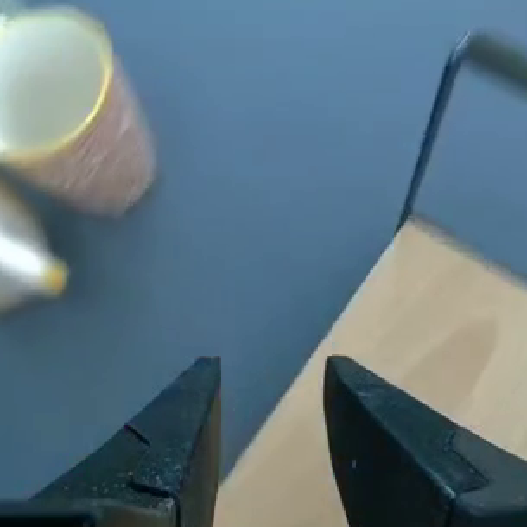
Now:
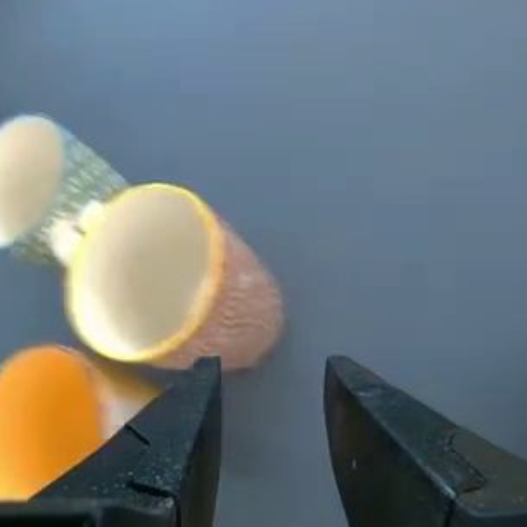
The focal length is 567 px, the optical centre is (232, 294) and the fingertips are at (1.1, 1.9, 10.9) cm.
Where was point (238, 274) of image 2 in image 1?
[121, 114]
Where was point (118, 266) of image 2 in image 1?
[12, 83]
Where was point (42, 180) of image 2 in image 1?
out of view
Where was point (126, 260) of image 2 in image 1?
[21, 78]
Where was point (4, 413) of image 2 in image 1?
out of view
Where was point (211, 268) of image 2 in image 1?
[98, 103]
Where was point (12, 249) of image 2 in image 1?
out of view
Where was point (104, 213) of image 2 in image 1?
[7, 32]
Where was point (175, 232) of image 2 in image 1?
[72, 66]
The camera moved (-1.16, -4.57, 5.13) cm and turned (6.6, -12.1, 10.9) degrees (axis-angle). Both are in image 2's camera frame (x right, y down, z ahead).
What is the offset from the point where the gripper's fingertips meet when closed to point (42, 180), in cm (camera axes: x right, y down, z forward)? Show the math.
Same point in image 1: out of view, so can't triangulate
Estimated depth ≈ 32.4 cm
Right of the camera = (x − centre x) × depth ÷ focal length = (42 − 232) × 32.4 ÷ 567 = -10.9 cm
Down from the camera = (y − centre y) × depth ÷ focal length = (180 − 294) × 32.4 ÷ 567 = -6.5 cm
From the fingertips = (right, down, depth) − fingertips = (-10.9, -6.5, 32.4) − (1.1, 1.9, 10.9) = (-12.0, -8.4, 21.5) cm
Would the fingertips close on that exact spot? no
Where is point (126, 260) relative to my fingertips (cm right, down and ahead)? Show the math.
Same point in image 1: (21, 78)
Lens distortion: small
With the camera's turn undone = (21, 78) rotated by (-6.6, 12.1, -10.9) degrees = (126, 188)
Parallax in y = 188 − 260 = -72 px
Pixels from centre = 188 − 294 = -106 px
Depth = (focal length × move down − pixels from centre × move ahead) ÷ parallax = (567 × (-4.57) − (-106) × 5.13) ÷ (-72) = (-2591.19 − (-543.78)) ÷ (-72) = -2047.41 ÷ (-72) = 28.4 cm
Right of the camera = (x − centre x) × depth ÷ focal length = (126 − 232) × 28.4 ÷ 567 = -5.3 cm
Down from the camera = (y − centre y) × depth ÷ focal length = (260 − 294) × 28.4 ÷ 567 = -1.7 cm
From the fingertips = (right, down, depth) − fingertips = (-5.3, -1.7, 28.4) − (1.1, 1.9, 10.9) = (-6.4, -3.6, 17.5) cm
Would the fingertips close on that exact spot? no
